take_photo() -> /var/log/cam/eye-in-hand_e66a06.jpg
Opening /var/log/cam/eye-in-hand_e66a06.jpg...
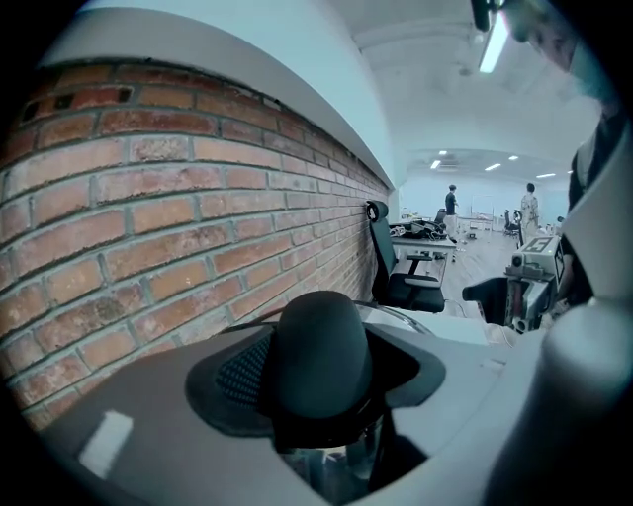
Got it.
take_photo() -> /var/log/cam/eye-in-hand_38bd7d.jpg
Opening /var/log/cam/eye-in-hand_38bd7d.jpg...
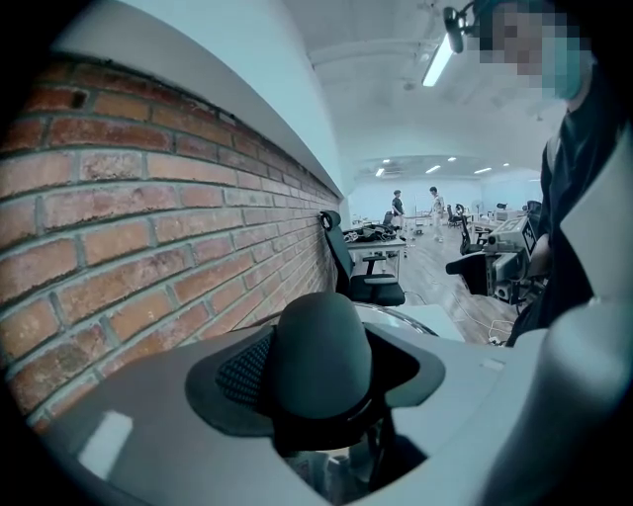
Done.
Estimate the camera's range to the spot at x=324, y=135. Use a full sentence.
From the viewpoint of this photo, the spot at x=324, y=135 is 103.5 centimetres away.
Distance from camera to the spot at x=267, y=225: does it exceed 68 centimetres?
no
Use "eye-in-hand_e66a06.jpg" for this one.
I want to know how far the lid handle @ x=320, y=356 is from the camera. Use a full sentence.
The lid handle @ x=320, y=356 is at a depth of 8.6 centimetres.
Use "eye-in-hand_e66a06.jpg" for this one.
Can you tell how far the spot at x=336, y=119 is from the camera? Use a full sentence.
The spot at x=336, y=119 sits 40.5 centimetres from the camera.
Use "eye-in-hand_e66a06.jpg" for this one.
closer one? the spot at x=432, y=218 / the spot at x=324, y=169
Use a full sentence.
For the spot at x=432, y=218 versus the spot at x=324, y=169, closer to the camera is the spot at x=324, y=169.
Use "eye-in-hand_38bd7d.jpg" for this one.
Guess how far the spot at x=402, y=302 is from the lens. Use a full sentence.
The spot at x=402, y=302 lies at roughly 104.2 centimetres from the camera.
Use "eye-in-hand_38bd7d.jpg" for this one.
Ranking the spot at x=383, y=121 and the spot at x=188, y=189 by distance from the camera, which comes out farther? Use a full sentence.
From the camera's viewpoint, the farther of the spot at x=383, y=121 and the spot at x=188, y=189 is the spot at x=383, y=121.
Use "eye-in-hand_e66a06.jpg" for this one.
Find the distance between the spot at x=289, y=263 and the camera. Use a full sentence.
The camera's distance to the spot at x=289, y=263 comes out to 44.9 centimetres.
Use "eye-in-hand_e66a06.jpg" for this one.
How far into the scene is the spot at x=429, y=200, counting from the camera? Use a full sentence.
Along the camera's viewing axis, the spot at x=429, y=200 is 484.0 centimetres out.
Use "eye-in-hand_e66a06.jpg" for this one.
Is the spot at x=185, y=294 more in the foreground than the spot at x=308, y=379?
no
